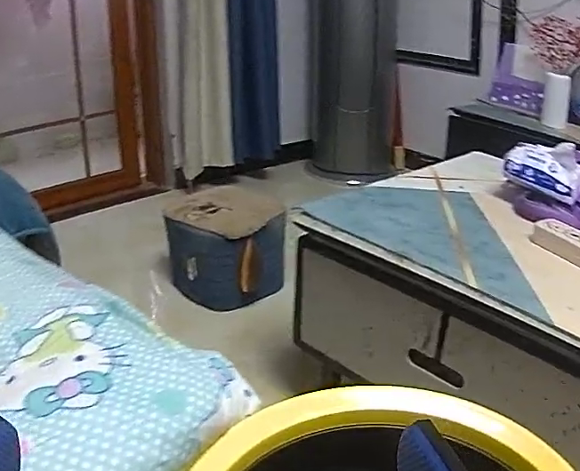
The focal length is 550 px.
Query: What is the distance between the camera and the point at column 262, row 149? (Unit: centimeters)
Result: 234.6 centimeters
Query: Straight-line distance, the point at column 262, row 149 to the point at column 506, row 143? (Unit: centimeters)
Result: 103.6 centimeters
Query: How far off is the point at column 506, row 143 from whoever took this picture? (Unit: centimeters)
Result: 179.1 centimeters
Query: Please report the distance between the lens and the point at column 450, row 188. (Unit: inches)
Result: 42.9 inches
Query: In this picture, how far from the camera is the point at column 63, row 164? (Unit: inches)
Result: 83.7 inches
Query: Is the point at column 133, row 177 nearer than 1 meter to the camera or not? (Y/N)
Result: N
